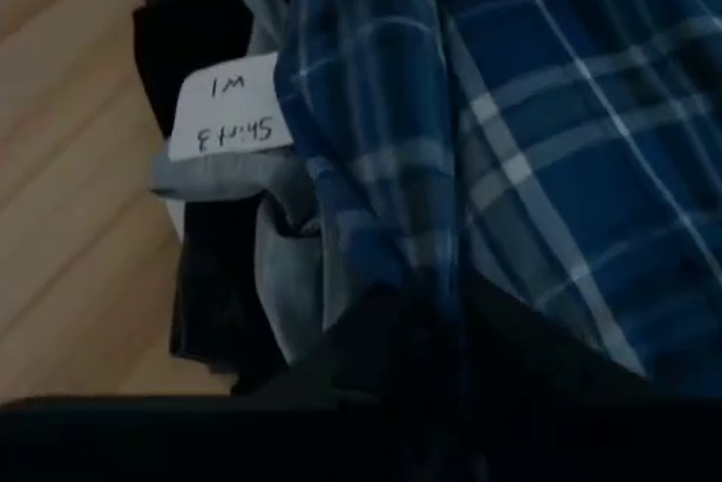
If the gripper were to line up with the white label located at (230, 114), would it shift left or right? left
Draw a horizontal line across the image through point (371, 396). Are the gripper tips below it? no
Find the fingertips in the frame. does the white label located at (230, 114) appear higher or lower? higher
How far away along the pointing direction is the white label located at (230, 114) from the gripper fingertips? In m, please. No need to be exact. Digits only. 0.05
